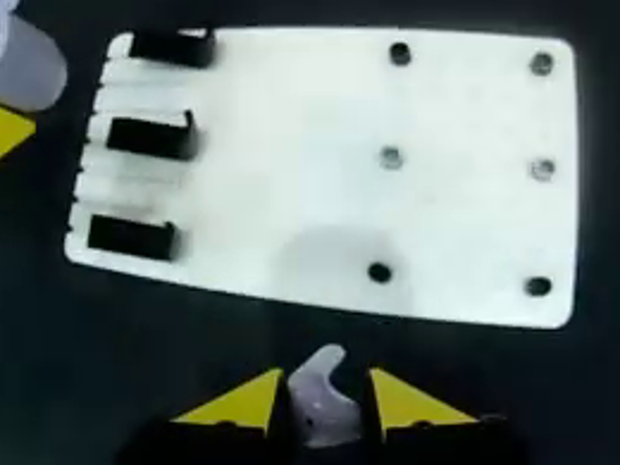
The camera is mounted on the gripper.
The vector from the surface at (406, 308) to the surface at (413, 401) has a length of 16 centimetres.
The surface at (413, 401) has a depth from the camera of 10 centimetres.
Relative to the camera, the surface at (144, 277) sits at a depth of 29 centimetres.
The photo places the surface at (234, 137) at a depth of 28 centimetres.
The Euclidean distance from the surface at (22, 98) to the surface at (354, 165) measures 18 centimetres.
